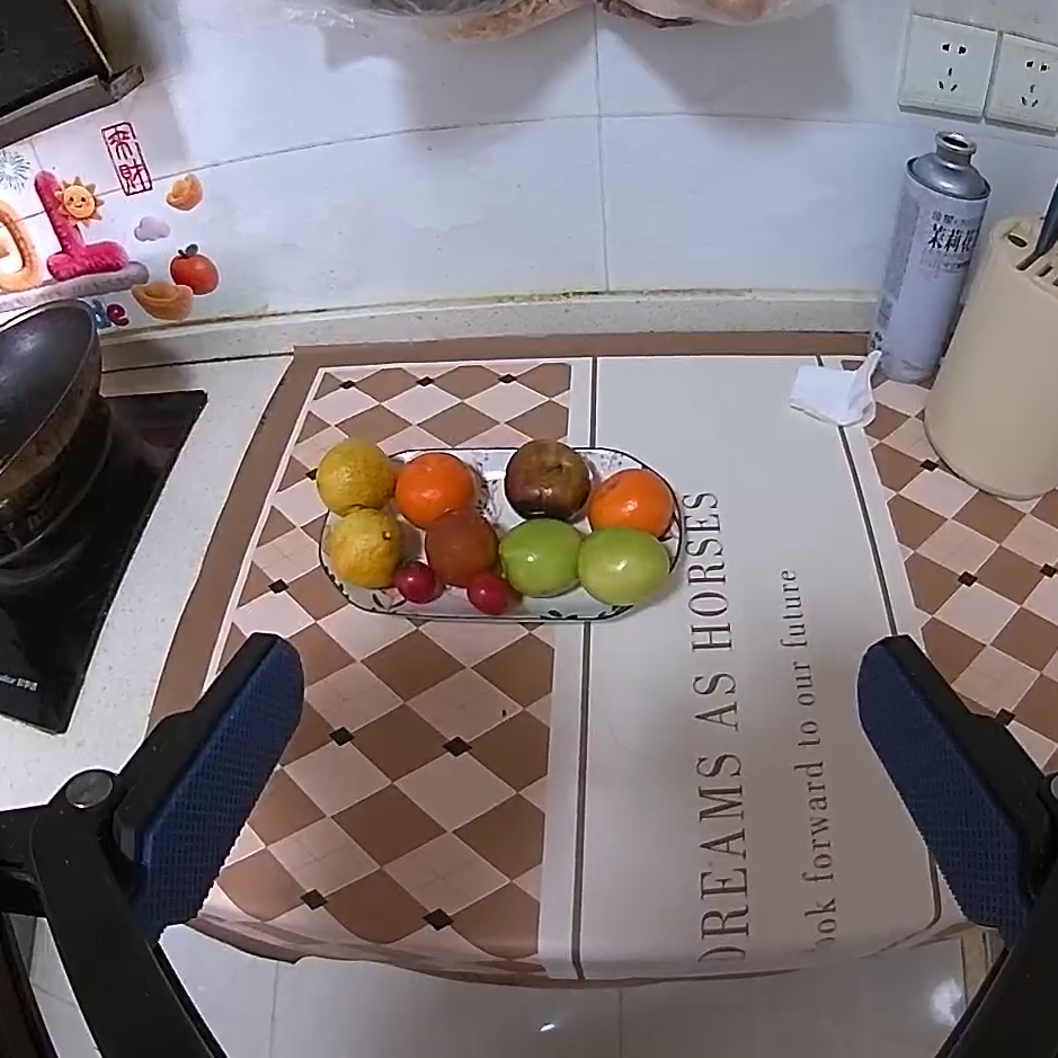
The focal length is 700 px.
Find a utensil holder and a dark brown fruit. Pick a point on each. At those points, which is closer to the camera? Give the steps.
Utensil holder: pixel (1030, 367), depth ≈ 44.5 cm
Dark brown fruit: pixel (548, 479), depth ≈ 50.3 cm
Comparison: 44.5 < 50.3
Answer: utensil holder
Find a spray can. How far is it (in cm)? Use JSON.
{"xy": [942, 189], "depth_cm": 49.5}
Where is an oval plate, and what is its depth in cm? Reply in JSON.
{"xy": [491, 459], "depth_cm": 57.2}
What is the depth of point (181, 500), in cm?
58.8
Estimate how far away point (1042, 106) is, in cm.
48.3
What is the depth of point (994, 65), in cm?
46.5
